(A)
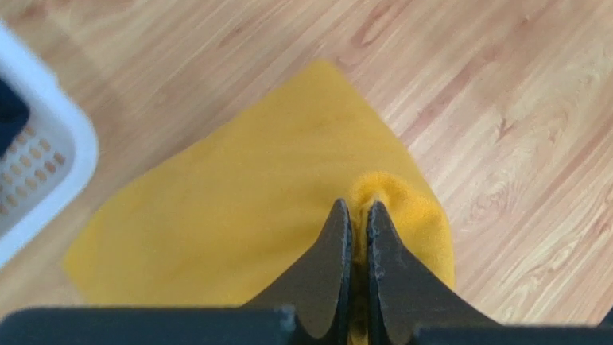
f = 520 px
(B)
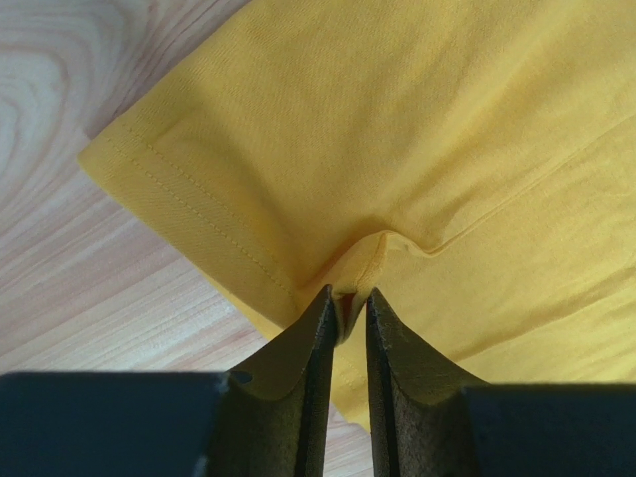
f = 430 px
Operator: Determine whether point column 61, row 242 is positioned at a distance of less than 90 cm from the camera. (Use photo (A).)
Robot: yes
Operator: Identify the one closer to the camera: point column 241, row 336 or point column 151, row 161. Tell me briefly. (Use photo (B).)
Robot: Point column 151, row 161.
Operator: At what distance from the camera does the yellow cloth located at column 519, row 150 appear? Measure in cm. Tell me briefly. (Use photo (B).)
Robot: It's roughly 16.5 cm from the lens.
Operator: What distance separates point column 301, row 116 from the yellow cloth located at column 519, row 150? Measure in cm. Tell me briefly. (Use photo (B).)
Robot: That's roughly 8.7 cm.
